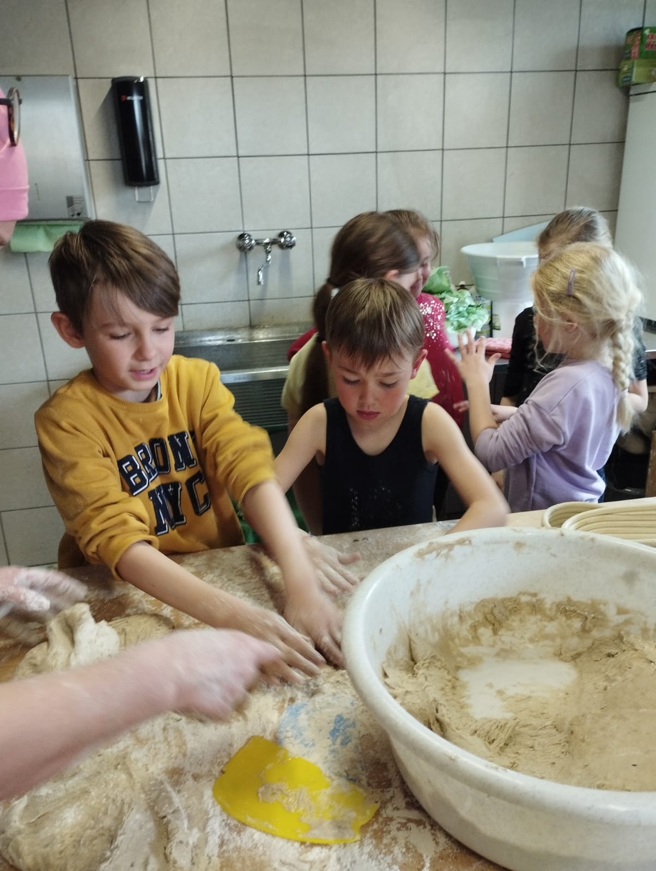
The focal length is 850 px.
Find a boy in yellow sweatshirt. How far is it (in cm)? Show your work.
Position in the image: (164, 451)
Endpoints: (59, 241), (286, 677)
Span in the image = sqrt((286 - 59)^2 + (677 - 241)^2) = 492 px
True span: about 59.2 cm
Depth = focal length * true span / span in the image = 850 * 59.2 / 492 = 102.3 cm
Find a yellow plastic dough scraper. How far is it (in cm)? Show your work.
Position in the image: (290, 796)
Endpoints: (223, 772), (368, 821)
Span in the image = sqrt((368 - 223)^2 + (821 - 772)^2) = 153 px
True span: about 13.6 cm
Depth = focal length * true span / span in the image = 850 * 13.6 / 153 = 75.6 cm
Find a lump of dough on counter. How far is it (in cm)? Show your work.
Position in the image: (88, 638)
Endpoints: (20, 663), (170, 621)
Span in the image = sqrt((170 - 20)^2 + (663 - 621)^2) = 156 px
True span: about 16.0 cm
Depth = focal length * true span / span in the image = 850 * 16.0 / 156 = 87.2 cm
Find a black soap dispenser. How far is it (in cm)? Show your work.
Position in the image: (135, 132)
Endpoints: (127, 76), (151, 198)
Span in the image = sqrt((151 - 127)^2 + (198 - 76)^2) = 124 px
True span: about 26.7 cm
Depth = focal length * true span / span in the image = 850 * 26.7 / 124 = 183.0 cm
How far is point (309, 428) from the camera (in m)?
1.178
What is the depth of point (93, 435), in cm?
102.7
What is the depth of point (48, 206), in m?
1.821
